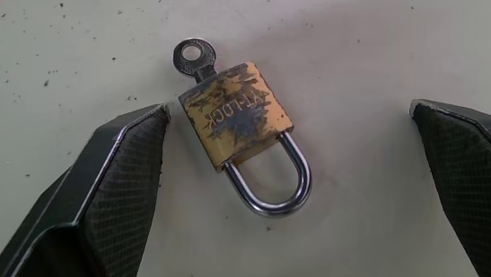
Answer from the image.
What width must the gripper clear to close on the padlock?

2.2 cm.

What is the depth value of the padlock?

9.3 cm.

